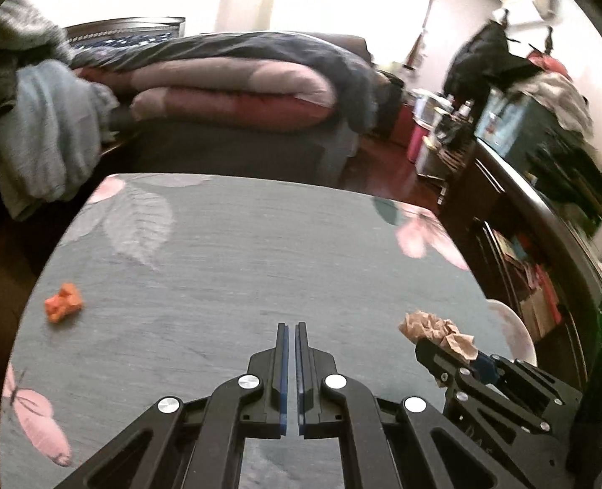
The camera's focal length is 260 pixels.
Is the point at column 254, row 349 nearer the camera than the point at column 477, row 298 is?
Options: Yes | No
Yes
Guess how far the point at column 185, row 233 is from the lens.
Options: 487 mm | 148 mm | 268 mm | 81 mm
268 mm
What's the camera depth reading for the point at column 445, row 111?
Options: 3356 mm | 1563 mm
1563 mm
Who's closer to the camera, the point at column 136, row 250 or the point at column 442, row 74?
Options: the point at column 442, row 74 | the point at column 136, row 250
the point at column 136, row 250
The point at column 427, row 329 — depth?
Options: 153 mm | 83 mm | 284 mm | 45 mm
153 mm
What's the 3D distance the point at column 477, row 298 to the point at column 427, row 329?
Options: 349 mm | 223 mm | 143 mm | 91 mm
223 mm
